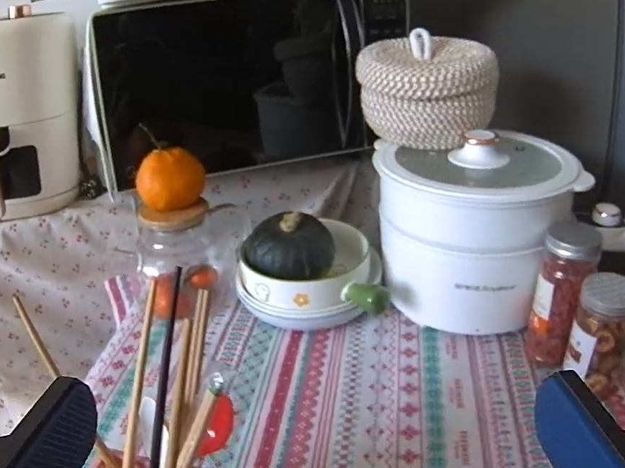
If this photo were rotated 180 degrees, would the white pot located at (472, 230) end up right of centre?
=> no
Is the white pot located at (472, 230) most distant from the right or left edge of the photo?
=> left
